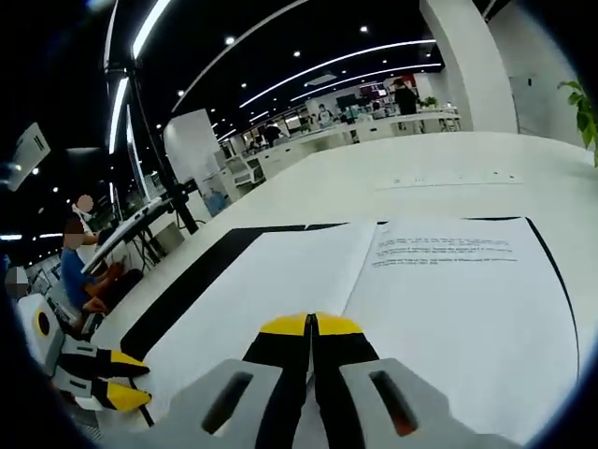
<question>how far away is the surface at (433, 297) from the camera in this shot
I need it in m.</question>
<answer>It's 0.106 m away.</answer>
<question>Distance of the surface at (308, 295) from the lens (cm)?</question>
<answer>Somewhere near 15.8 cm.</answer>
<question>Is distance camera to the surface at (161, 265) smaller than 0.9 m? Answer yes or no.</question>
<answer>Yes.</answer>
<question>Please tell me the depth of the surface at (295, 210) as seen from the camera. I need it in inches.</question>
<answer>Around 13.9 in.</answer>
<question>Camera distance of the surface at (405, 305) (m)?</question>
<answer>It's about 0.112 m away.</answer>
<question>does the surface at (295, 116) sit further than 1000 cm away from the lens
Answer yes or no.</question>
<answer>No.</answer>
